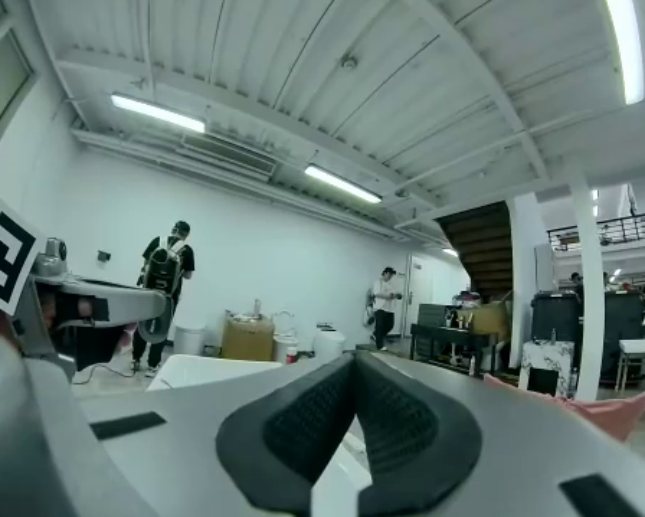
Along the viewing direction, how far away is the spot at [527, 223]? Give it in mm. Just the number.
2557

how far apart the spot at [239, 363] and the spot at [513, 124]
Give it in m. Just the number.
2.951

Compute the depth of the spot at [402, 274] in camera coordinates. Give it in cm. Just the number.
498.7

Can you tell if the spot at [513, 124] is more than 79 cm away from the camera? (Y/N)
Y

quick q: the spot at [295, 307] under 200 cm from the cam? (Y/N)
N

